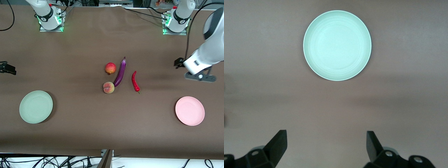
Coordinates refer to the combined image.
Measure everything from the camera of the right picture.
What's the depth to the green plate at [336, 45] (mm)?
The camera is 466 mm from the green plate at [336, 45].
Where along the depth axis is point [315, 56], counting from the camera (mm)?
Around 472 mm.
Tell me how far it is between point [236, 54] and the green plate at [336, 45]. In mm, please.
Roughly 364 mm in a straight line.
